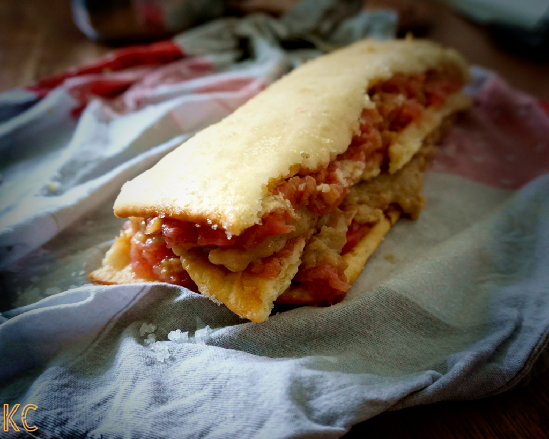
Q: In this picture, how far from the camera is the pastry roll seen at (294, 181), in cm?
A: 18.5 cm
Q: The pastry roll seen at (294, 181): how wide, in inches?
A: 3.2 in
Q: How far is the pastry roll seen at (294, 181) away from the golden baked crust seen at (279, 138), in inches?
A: 0.8 in
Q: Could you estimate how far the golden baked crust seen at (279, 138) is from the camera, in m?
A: 0.195 m
